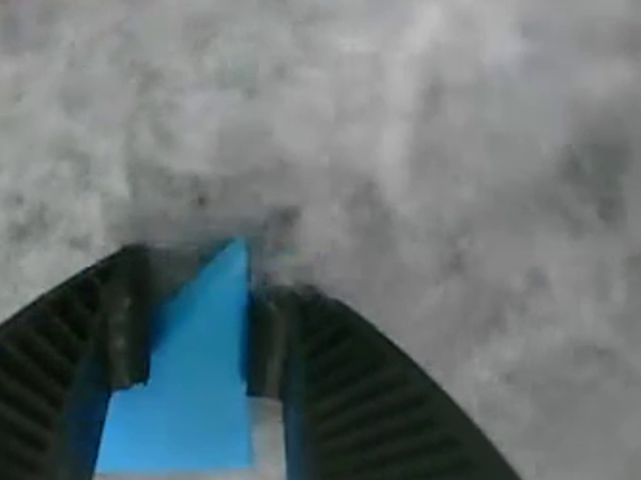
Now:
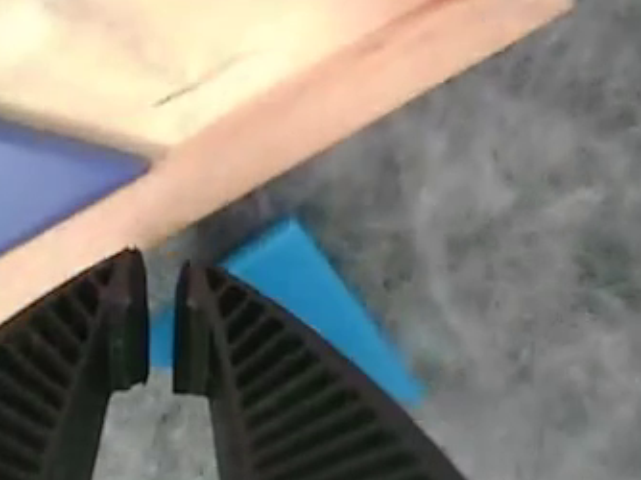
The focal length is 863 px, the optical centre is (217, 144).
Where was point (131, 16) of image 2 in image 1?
out of view
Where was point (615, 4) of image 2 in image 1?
out of view
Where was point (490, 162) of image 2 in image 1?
out of view
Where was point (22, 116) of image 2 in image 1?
out of view
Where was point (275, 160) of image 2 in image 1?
out of view
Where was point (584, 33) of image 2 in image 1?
out of view
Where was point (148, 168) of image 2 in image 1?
out of view
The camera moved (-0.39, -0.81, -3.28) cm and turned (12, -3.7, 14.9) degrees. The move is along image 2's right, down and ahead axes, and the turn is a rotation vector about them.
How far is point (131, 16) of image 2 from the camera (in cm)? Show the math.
Same point in image 1: out of view, so can't triangulate
Estimated depth ≈ 12.7 cm
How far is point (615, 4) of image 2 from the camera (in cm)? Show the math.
Same point in image 1: out of view, so can't triangulate
Estimated depth ≈ 12.9 cm
